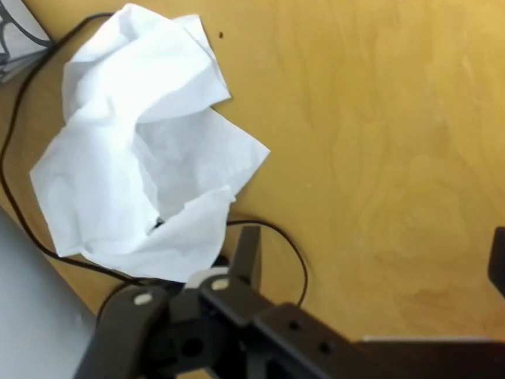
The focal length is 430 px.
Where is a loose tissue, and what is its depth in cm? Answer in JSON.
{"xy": [134, 141], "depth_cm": 28.6}
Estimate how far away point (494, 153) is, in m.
0.346
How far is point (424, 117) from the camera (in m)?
0.335
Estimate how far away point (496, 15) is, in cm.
30.0
